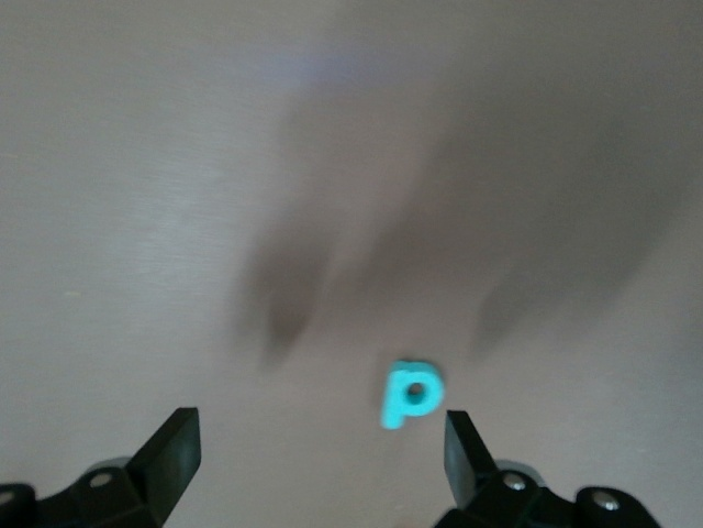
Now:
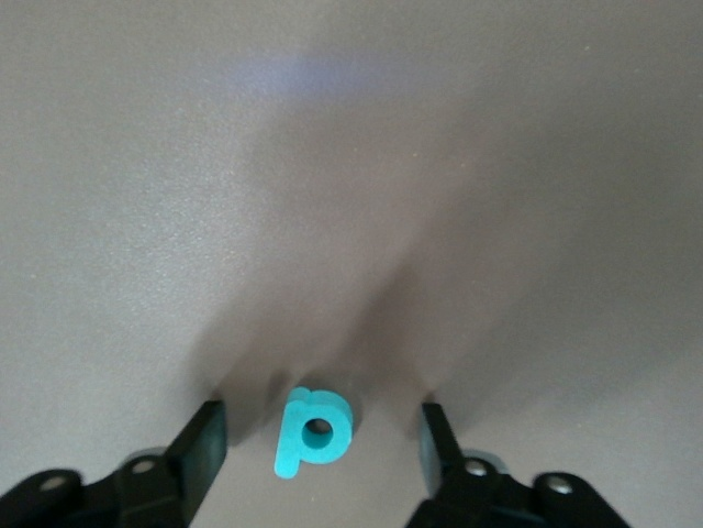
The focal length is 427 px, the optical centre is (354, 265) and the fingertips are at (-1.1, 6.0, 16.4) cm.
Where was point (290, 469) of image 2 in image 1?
[395, 422]
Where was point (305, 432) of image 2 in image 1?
[406, 394]
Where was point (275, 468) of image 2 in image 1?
[381, 422]
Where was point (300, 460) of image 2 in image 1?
[403, 414]
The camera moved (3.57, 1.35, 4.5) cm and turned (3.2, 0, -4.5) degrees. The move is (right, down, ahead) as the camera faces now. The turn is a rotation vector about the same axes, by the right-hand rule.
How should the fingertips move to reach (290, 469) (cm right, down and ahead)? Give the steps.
Match in image 1: (395, 422)
Lens distortion: small
Without the rotation = (395, 422) rotated by (-3.2, 0, 4.5) degrees = (382, 452)
Disparity in x = 382 − 290 = 92 px
Pixels from centre = 382 − 354 = 28 px
Depth = (focal length × move right − pixels from centre × move ahead) ÷ disparity = (427 × 3.57 − 28 × 4.5) ÷ 92 = (1524.39 − 126) ÷ 92 = 1398.39 ÷ 92 = 15.2 cm
Right of the camera = (x − centre x) × depth ÷ focal length = (290 − 354) × 15.2 ÷ 427 = -2.3 cm
Down from the camera = (y − centre y) × depth ÷ focal length = (469 − 265) × 15.2 ÷ 427 = 7.3 cm
From the fingertips = (right, down, depth) − fingertips = (-2.3, 7.3, 15.2) − (-1.1, 6.0, 16.4) = (-1.2, 1.3, -1.2) cm
Between the fingers? maybe
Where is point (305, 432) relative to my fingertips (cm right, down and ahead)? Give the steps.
Match in image 1: (406, 394)
Lens distortion: small
Without the rotation = (406, 394) rotated by (-3.2, 0, 4.5) degrees = (396, 424)
Disparity in x = 396 − 305 = 91 px
Pixels from centre = 396 − 354 = 42 px
Depth = (focal length × move right − pixels from centre × move ahead) ÷ disparity = (427 × 3.57 − 42 × 4.5) ÷ 91 = (1524.39 − 189) ÷ 91 = 1335.39 ÷ 91 = 14.7 cm
Right of the camera = (x − centre x) × depth ÷ focal length = (305 − 354) × 14.7 ÷ 427 = -1.7 cm
Down from the camera = (y − centre y) × depth ÷ focal length = (432 − 265) × 14.7 ÷ 427 = 5.7 cm
From the fingertips = (right, down, depth) − fingertips = (-1.7, 5.7, 14.7) − (-1.1, 6.0, 16.4) = (-0.6, -0.3, -1.7) cm
Between the fingers? yes
